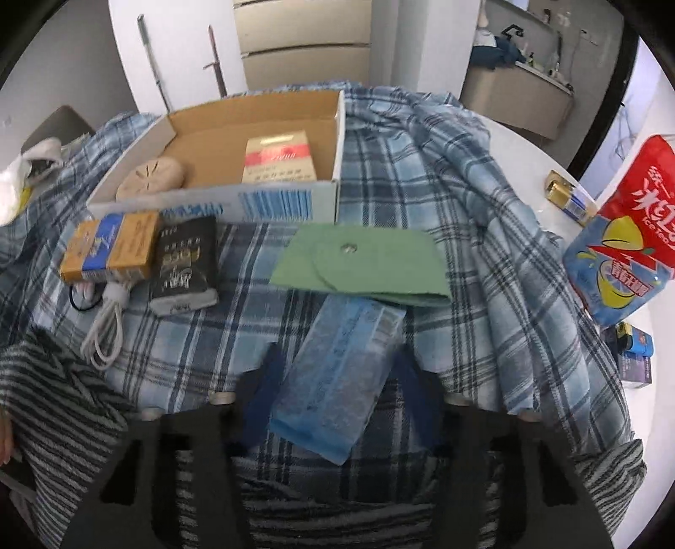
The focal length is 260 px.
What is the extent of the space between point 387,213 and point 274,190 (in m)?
0.086

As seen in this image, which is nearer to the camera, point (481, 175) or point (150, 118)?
point (481, 175)

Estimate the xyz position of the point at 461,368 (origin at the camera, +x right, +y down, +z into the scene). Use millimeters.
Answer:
(72, 50, 132)

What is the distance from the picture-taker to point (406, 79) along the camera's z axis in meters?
1.027

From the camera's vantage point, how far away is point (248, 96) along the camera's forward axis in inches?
9.36

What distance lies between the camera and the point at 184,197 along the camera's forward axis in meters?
0.152

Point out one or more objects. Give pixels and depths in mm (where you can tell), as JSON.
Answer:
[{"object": "green pouch", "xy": [363, 264], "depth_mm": 143}, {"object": "yellow-blue pack", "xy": [110, 249]}, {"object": "black pack", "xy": [186, 264], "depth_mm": 140}, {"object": "blue plaid cloth", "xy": [422, 169], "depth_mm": 211}, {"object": "blue tissue packet", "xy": [338, 376], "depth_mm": 107}, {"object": "open cardboard box", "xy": [198, 127], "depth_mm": 263}]

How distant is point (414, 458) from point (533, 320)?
4.22 inches

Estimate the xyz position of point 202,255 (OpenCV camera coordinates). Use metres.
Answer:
(-0.083, -0.016, 0.144)

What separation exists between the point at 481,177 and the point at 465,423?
17.2 cm

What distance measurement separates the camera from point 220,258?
16.9 centimetres

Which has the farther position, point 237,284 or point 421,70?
point 421,70

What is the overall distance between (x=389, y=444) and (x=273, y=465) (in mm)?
61

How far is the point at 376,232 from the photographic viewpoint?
17.0cm

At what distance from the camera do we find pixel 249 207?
0.166 meters

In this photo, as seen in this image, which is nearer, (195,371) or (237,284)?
(195,371)

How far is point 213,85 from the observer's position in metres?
1.109

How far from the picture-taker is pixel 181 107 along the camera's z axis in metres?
1.177
